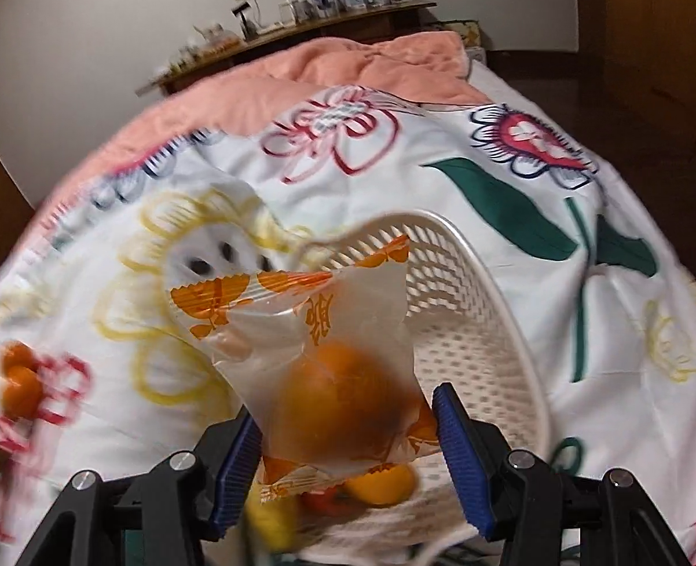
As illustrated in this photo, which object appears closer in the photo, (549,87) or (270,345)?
(270,345)

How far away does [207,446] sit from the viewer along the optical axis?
0.079m

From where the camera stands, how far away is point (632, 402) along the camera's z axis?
0.522 ft

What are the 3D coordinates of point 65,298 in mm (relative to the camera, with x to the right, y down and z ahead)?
(-244, 10, 236)

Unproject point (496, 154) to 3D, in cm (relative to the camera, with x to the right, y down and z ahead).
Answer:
(17.5, -15.4, 37.7)

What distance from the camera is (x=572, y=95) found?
185.8cm

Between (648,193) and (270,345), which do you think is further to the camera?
(648,193)

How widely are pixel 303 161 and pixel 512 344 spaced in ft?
1.017

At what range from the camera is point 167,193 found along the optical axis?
11.67 inches

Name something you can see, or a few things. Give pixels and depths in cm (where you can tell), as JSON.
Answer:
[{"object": "small orange fruit", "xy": [381, 485], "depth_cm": 17.6}, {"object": "banana", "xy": [271, 517], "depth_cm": 14.6}, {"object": "bagged orange", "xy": [341, 404], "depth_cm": 9.7}, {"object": "white basket", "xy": [477, 322]}]

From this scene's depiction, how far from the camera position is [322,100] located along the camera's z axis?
0.447 metres

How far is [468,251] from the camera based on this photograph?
15.9cm

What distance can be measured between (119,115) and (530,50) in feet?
11.566

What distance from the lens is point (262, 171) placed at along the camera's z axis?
380 millimetres

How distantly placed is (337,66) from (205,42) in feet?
6.801

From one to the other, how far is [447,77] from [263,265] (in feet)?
2.033

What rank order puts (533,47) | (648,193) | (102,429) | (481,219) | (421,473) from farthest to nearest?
(533,47)
(648,193)
(481,219)
(421,473)
(102,429)

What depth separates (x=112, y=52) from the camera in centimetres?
193.8
